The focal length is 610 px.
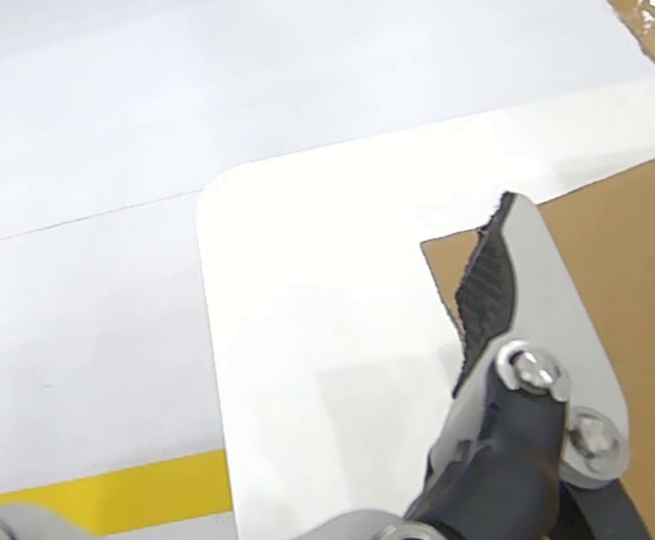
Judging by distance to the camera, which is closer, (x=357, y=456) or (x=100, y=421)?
(x=357, y=456)

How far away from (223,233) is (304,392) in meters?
0.13

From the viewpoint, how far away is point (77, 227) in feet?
4.66

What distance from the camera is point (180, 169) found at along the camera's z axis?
1.51 meters

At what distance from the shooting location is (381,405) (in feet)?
1.24

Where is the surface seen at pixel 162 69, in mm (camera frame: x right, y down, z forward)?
(-488, -606, 1750)

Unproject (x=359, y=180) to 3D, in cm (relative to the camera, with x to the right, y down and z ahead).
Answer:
(2.4, -6.8, 47.8)

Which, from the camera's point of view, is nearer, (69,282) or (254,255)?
(254,255)

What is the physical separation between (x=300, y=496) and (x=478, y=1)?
5.958ft

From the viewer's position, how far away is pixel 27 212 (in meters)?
1.45

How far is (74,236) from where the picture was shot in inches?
55.41

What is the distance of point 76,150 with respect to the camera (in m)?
1.57

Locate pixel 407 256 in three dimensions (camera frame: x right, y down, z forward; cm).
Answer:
(5.3, -1.0, 43.7)

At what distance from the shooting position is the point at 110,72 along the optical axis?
5.773ft

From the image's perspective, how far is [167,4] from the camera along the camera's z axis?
196.1cm

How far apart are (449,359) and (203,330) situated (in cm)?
94.1

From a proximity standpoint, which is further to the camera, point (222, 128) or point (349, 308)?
point (222, 128)

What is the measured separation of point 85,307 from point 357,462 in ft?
3.56

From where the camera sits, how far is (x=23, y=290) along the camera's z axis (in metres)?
1.32

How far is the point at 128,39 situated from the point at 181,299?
1.03 m

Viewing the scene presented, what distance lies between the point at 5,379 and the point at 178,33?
3.973ft

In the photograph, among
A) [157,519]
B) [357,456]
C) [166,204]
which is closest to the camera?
[357,456]

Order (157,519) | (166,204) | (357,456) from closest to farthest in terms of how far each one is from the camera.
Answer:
(357,456)
(157,519)
(166,204)
